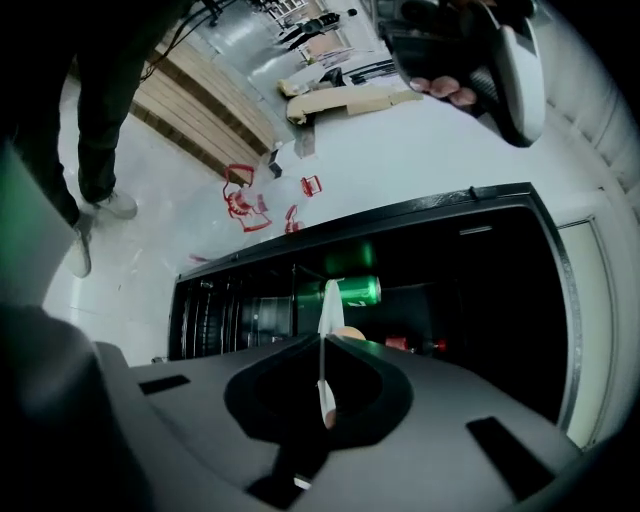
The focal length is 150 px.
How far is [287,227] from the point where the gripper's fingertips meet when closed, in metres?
0.518

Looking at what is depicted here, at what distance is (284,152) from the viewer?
4.156 ft

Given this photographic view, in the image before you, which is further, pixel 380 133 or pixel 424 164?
pixel 380 133

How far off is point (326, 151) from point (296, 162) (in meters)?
0.315

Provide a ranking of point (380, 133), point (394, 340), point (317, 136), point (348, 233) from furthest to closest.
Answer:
1. point (317, 136)
2. point (380, 133)
3. point (394, 340)
4. point (348, 233)

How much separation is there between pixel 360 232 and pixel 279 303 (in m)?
0.469

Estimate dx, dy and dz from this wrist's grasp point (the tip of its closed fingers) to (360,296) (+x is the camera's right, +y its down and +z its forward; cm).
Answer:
(8.1, 2.5, 17.8)

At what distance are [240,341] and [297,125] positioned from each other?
1998mm

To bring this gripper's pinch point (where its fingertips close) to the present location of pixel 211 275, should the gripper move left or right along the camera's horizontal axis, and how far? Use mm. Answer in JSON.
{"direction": "left", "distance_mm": 297}

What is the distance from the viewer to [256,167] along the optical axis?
104.7cm

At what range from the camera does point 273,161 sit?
1.292 meters

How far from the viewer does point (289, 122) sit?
3.974 ft

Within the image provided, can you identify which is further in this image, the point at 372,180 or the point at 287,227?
the point at 372,180

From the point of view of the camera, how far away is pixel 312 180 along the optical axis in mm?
859

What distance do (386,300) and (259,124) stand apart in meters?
1.493

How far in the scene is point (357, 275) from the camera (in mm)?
300

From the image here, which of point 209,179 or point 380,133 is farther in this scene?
point 380,133

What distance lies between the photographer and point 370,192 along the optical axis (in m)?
0.828

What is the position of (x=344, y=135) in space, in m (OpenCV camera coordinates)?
(0.194, -1.085, 1.129)

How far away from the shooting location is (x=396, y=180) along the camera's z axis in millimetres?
765

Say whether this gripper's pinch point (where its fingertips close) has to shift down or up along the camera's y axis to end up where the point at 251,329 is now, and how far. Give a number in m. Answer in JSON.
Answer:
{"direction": "down", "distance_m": 0.247}

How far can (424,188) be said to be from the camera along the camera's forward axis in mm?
667

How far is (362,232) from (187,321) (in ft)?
2.308

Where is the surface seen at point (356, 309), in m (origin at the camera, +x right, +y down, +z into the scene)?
(0.093, 0.146, 0.400)

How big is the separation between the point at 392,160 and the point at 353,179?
285 mm

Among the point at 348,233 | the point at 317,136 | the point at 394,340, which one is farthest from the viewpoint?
the point at 317,136

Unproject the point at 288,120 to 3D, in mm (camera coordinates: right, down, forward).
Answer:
(-348, -1386, 1205)
